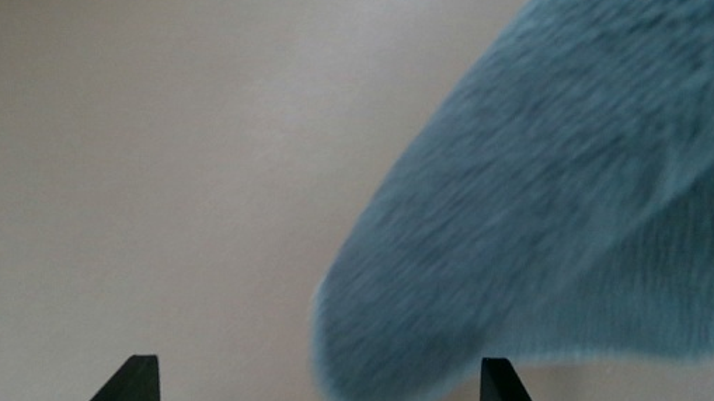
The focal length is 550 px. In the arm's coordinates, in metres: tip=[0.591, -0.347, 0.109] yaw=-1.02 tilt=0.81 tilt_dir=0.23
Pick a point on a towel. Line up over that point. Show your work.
Towel: pixel (605, 146)
Going straight down, the gripper lands at: (317, 375)
Offset right in the image ≈ 0.045 m
Offset up in the image ≈ 0.030 m
Image right, in the arm's axes = (cos(yaw), sin(yaw)) = (cos(-1.02), sin(-1.02)) = (0.523, -0.852)
Image up, in the arm's axes = (-sin(yaw), cos(yaw)) = (0.852, 0.523)
Move = offset right × image right + offset up × image up = 0.045 × (0.523, -0.852) + 0.030 × (0.852, 0.523) = (0.049, -0.023) m
Goal = tip + move = (0.591, -0.347) + (0.049, -0.023) = (0.640, -0.370) m
Distance to move = √(0.049² + (-0.023)²) = 0.054 m
Lined up before the move (within 0.02 m)? 0.054 ≥ 0.02, so no
